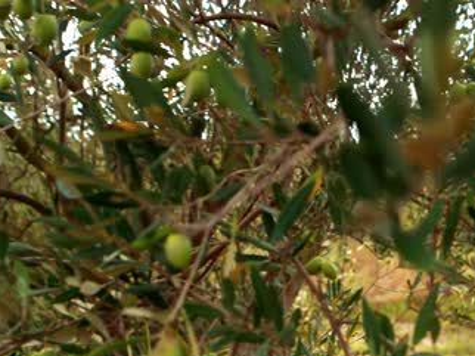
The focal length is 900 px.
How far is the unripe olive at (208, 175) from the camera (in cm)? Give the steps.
Edge pixels: (200, 166), (215, 183)
Actual size ≈ 2.3 cm
Size in pixels = √((215 − 200)² + (183 − 166)²) = 23 px
Distance = focal length × actual size ÷ size in pixels = 900 × 2.3 ÷ 23 = 90.0 cm
